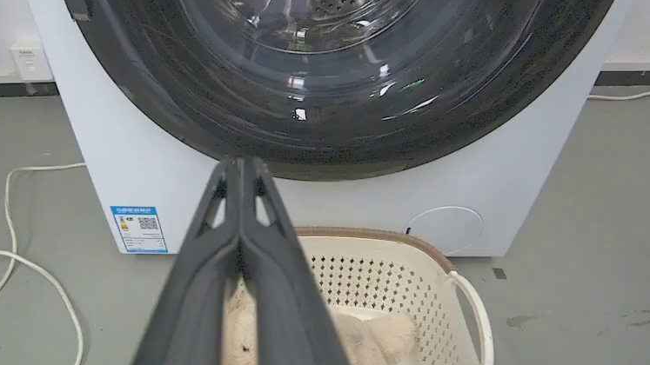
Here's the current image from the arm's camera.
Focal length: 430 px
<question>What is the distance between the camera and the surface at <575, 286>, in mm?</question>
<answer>731 millimetres.</answer>
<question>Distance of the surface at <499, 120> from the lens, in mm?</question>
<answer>468 millimetres.</answer>
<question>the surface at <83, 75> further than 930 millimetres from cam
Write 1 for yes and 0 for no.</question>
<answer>0</answer>
